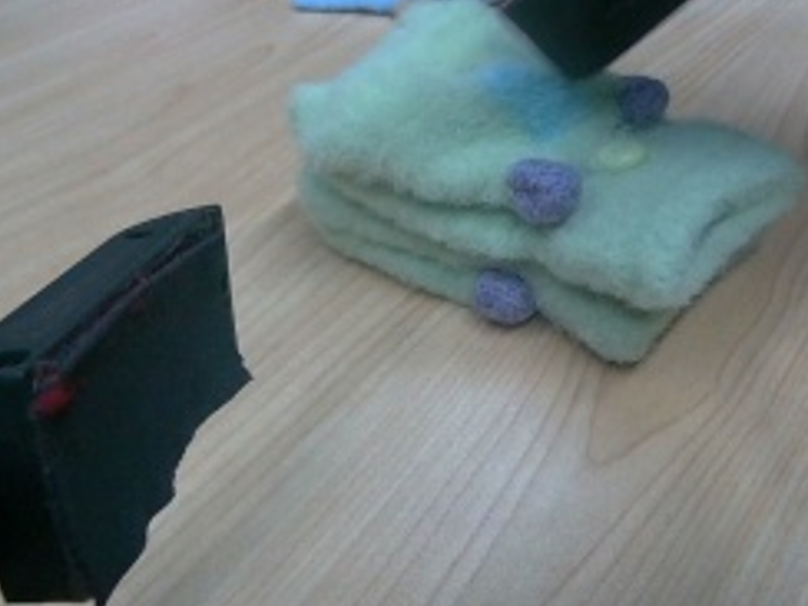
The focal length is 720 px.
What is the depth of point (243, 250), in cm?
20.5
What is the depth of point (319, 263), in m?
0.198
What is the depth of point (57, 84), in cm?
30.3
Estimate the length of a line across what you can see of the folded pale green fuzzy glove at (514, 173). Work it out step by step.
Physical size ≈ 10.5 cm
Edges: (320, 86), (724, 269)
Size in pixels = √((724 − 320)² + (269 − 86)²) = 444 px
